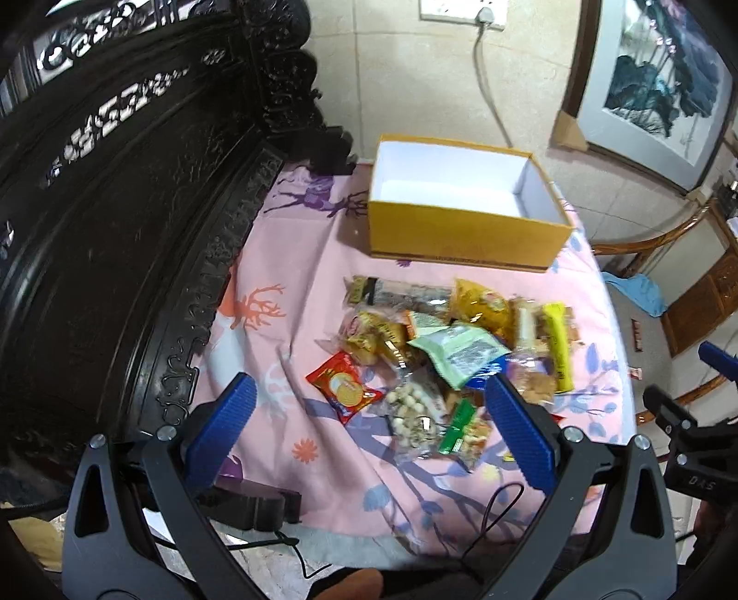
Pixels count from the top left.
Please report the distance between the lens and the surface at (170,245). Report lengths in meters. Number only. 0.312
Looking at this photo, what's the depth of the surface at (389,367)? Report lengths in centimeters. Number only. 37.1
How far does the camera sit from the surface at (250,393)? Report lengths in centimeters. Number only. 10.6
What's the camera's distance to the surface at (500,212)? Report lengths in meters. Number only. 0.527
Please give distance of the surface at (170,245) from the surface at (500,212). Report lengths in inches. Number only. 23.3
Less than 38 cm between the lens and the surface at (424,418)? Yes.
